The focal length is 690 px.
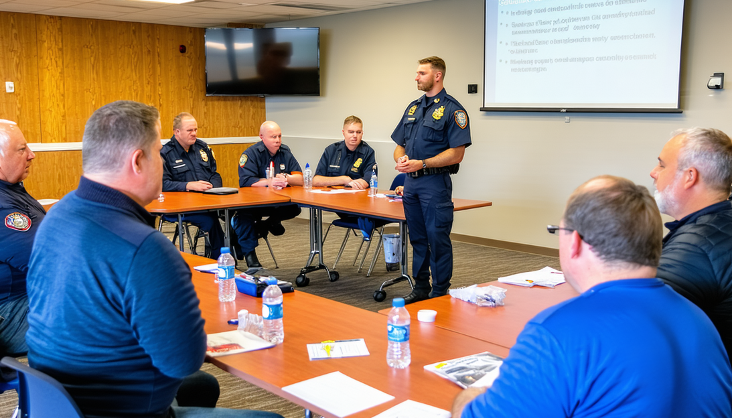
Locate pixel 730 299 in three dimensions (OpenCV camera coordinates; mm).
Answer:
(1051, 262, 1971)

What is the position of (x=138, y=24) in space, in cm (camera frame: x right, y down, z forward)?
(-310, -251, 941)

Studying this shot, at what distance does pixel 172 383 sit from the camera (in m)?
1.80

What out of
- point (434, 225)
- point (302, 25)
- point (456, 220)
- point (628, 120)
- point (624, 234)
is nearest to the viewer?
point (624, 234)

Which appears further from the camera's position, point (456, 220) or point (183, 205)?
point (456, 220)

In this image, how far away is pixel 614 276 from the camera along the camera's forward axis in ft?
4.58

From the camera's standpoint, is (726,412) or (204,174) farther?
(204,174)

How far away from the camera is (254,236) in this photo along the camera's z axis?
6.18 m

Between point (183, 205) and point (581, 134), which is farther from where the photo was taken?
point (581, 134)

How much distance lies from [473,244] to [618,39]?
276cm

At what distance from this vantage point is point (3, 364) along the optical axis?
165 centimetres

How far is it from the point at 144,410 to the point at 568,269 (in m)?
1.11

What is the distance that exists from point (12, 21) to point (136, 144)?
25.9 ft

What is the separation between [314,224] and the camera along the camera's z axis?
6.10 meters

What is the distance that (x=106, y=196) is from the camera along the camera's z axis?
177 cm

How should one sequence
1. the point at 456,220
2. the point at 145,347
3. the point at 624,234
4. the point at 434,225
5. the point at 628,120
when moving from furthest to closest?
1. the point at 456,220
2. the point at 628,120
3. the point at 434,225
4. the point at 145,347
5. the point at 624,234

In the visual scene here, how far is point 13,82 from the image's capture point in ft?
27.9

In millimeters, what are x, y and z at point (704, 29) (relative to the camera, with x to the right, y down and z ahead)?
(2846, -1513, 5785)

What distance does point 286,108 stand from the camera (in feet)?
33.5

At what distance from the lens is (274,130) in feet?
21.1

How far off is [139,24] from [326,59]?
8.46 ft

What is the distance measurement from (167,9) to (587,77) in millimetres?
4978

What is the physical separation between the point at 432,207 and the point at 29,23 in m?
6.27
